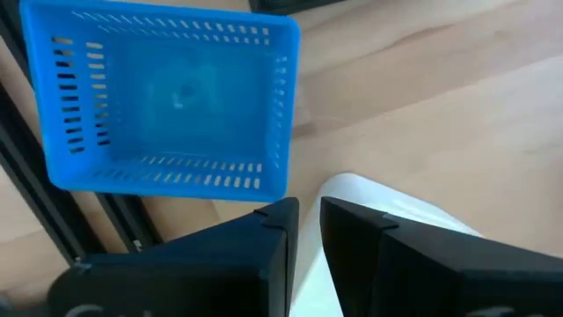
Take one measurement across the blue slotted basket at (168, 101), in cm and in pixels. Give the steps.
Actual size ≈ 15.4 cm
Edge pixels: (33, 91), (294, 110)
Size in pixels = sqrt((294 - 33)^2 + (110 - 91)^2) = 262 px
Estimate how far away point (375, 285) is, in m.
0.061
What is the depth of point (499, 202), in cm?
26.2
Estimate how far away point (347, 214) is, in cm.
8.0
